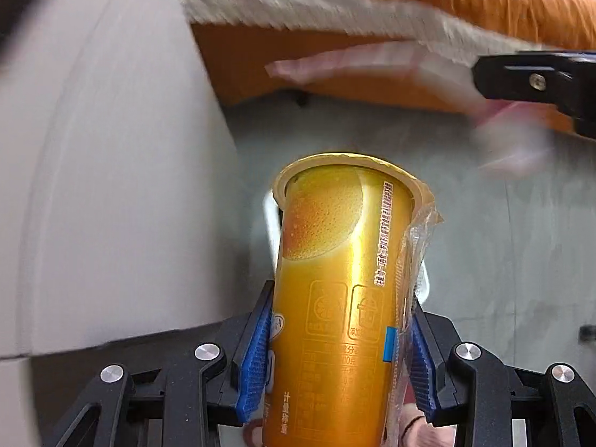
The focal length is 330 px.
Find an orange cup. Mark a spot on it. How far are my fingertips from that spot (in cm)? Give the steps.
Where the fingertips would meet: pixel (332, 298), depth ≈ 13.1 cm
Orange cup: pixel (341, 309), depth ≈ 8.5 cm
Forward = object depth - fingertip depth = 8.5 - 13.1 = -4.6 cm
Right of the fingertips ≈ 0.3 cm
Down from the fingertips ≈ -0.9 cm
Straight-line distance = sqrt(forward^2 + right^2 + down^2) = sqrt((-4.6)^2 + 0.3^2 + (-0.9)^2) = 4.7 cm
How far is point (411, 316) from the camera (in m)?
0.096
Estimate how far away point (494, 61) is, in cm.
10.5
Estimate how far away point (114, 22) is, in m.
0.162
